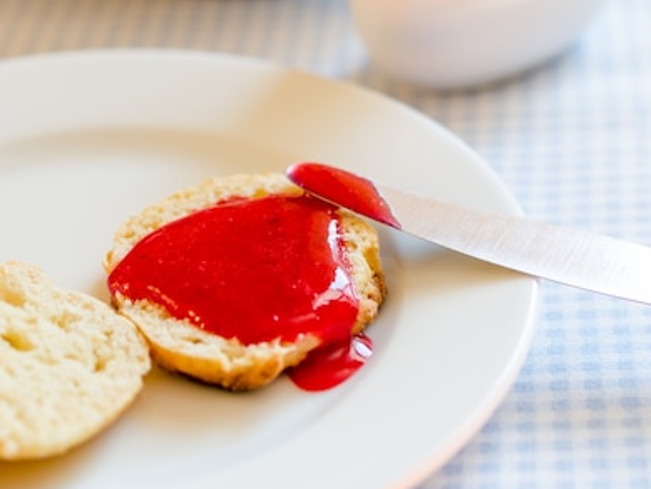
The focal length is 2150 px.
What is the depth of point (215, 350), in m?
0.565
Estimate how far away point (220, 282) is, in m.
0.582
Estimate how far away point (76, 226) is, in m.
0.632
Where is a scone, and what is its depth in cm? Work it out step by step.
Pixel: (243, 277)
Edge pixels: (109, 283), (380, 273)
Span in the image = √((380 - 109)² + (283 - 273)²) = 271 px
Actual span ≈ 7.4 cm
Distance = focal length × actual span / span in the image = 2150 × 7.4 / 271 = 58.7 cm
